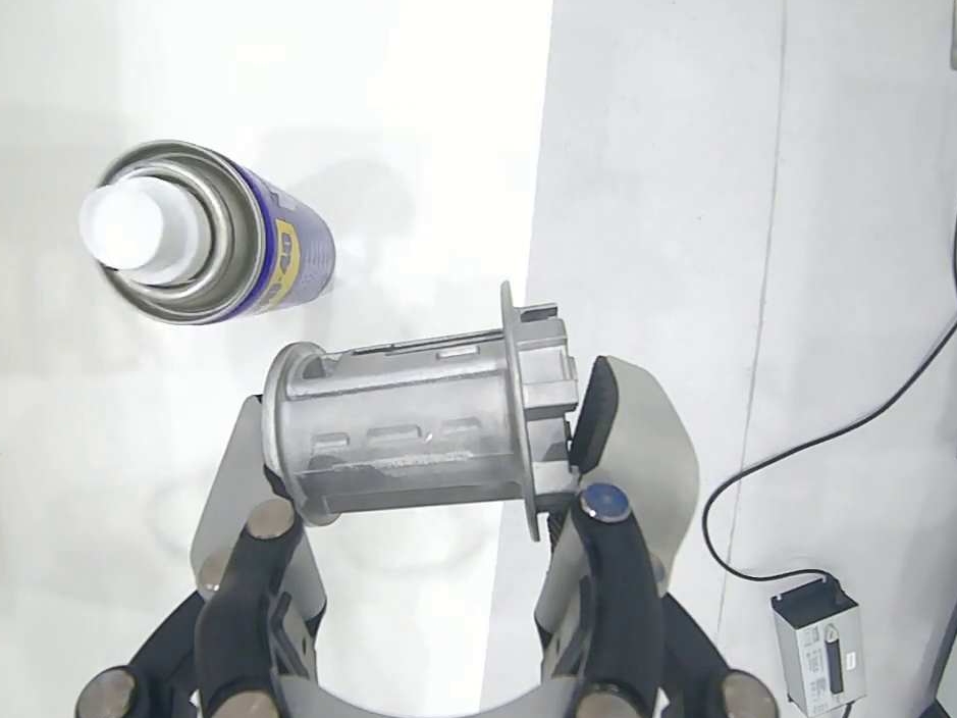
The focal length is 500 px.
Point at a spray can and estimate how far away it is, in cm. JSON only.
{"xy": [220, 236], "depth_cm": 11.7}
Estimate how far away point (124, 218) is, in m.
0.099
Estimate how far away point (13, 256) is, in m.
0.214
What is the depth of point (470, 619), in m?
0.247
